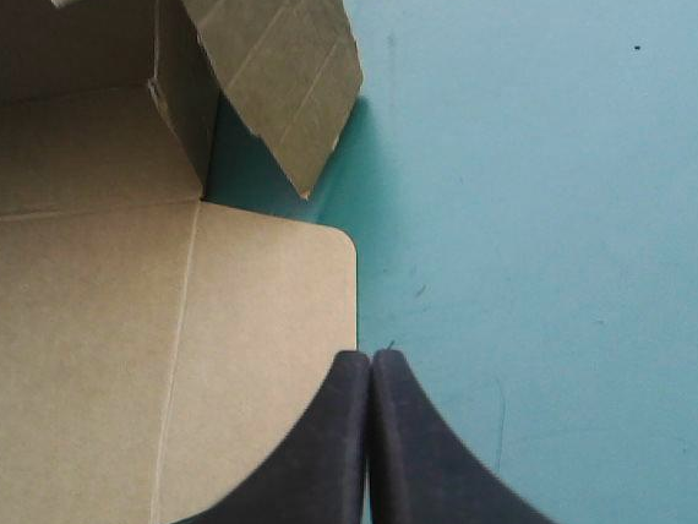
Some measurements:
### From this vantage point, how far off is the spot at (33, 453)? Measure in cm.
31.5 centimetres.

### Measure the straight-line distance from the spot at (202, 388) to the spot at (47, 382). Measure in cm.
8.7 centimetres.

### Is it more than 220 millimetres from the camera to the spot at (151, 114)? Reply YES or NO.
YES.

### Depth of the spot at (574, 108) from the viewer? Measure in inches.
14.0 inches.

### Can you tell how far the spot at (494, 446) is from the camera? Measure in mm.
282 millimetres.

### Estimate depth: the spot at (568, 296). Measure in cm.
30.6 centimetres.

